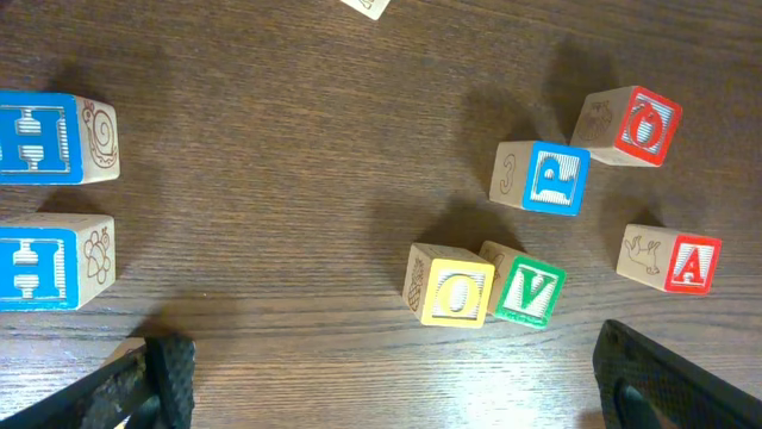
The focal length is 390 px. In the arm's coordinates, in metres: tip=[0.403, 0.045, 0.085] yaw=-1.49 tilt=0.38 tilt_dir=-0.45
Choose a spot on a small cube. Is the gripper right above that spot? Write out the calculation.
Small cube: pixel (668, 257)
Spot straight below the gripper: (340, 259)
Gap right in the picture ≈ 0.163 m
Gap up in the picture ≈ 0.001 m
Picture right, in the arm's axes = (cos(yaw), sin(yaw)) = (cos(-1.49), sin(-1.49)) = (0.081, -0.997)
Picture up, in the arm's axes = (-sin(yaw), cos(yaw)) = (0.997, 0.081)
Move = gap right × picture right + gap up × picture up = 0.163 × (0.081, -0.997) + 0.001 × (0.997, 0.081) = (0.014, -0.162) m
Goal = tip + move = (0.403, 0.045) + (0.014, -0.162) = (0.417, -0.117) m
Length of the move = √(0.014² + (-0.162)²) = 0.163 m
Lined up (within 0.02 m)? 0.163 ≥ 0.02, so no
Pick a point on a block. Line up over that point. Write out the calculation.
Block: pixel (60, 141)
Spot straight below the gripper: (340, 259)
Gap right in the picture ≈ -0.097 m
Gap up in the picture ≈ 0.052 m
Picture right, in the arm's axes = (cos(yaw), sin(yaw)) = (cos(-1.49), sin(-1.49)) = (0.081, -0.997)
Picture up, in the arm's axes = (-sin(yaw), cos(yaw)) = (0.997, 0.081)
Move = gap right × picture right + gap up × picture up = -0.097 × (0.081, -0.997) + 0.052 × (0.997, 0.081) = (0.044, 0.101) m
Goal = tip + move = (0.403, 0.045) + (0.044, 0.101) = (0.447, 0.146) m
Length of the move = √(0.044² + 0.101²) = 0.110 m
Lined up already (within 0.02 m)? 0.110 ≥ 0.02, so no
